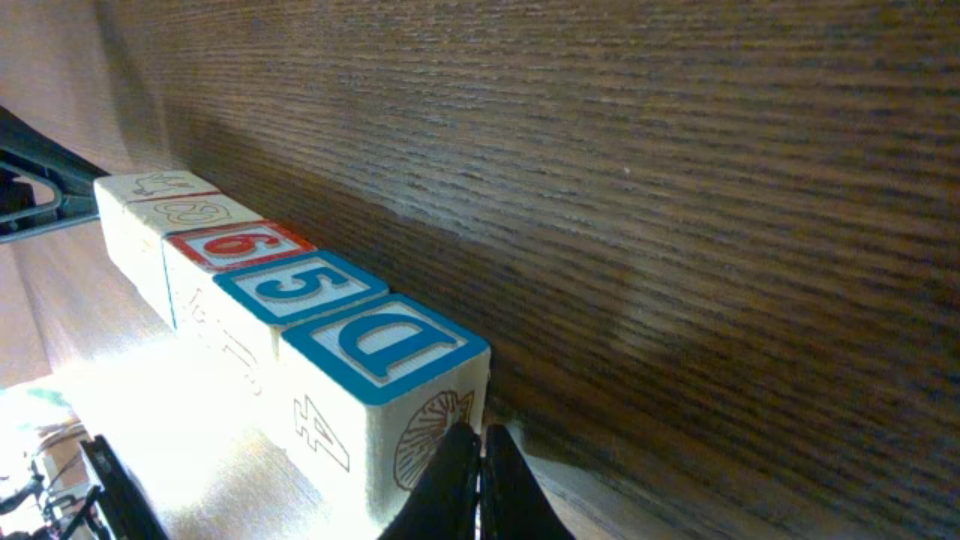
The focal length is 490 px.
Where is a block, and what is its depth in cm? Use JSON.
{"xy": [384, 366], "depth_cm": 8.5}
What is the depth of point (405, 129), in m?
0.099
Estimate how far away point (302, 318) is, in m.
0.097
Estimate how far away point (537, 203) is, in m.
0.082
